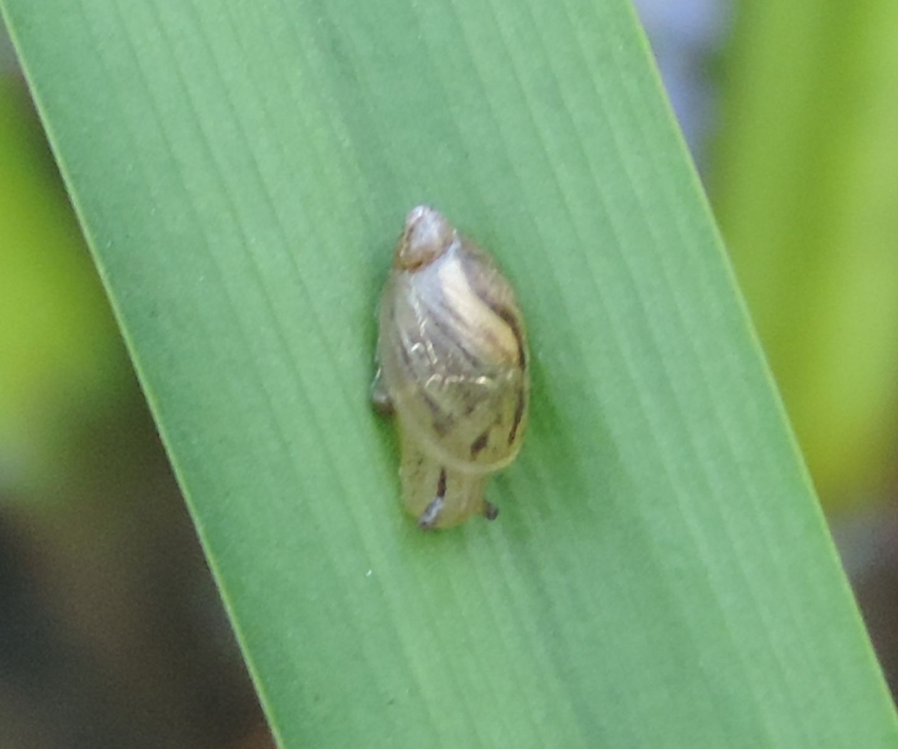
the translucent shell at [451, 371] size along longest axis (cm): 1
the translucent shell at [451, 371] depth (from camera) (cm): 5
